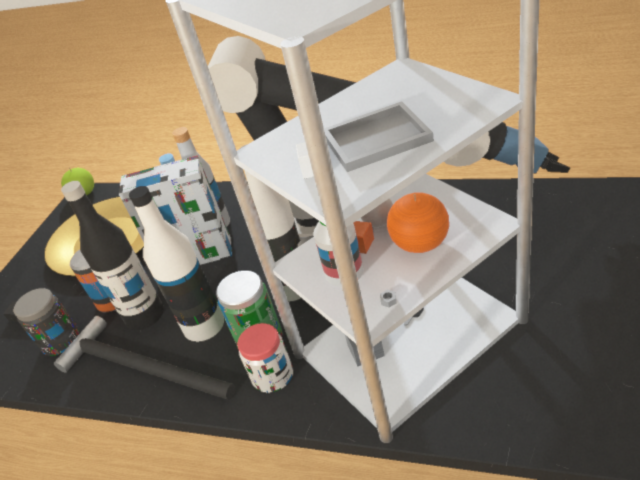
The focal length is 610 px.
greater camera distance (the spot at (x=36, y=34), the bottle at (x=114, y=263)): the spot at (x=36, y=34)
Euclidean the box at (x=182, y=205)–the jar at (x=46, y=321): 0.308 m
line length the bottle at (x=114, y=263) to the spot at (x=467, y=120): 0.626 m
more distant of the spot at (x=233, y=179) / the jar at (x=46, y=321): the jar at (x=46, y=321)
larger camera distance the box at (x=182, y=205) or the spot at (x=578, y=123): the spot at (x=578, y=123)
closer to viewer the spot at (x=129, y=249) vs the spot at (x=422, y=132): the spot at (x=422, y=132)
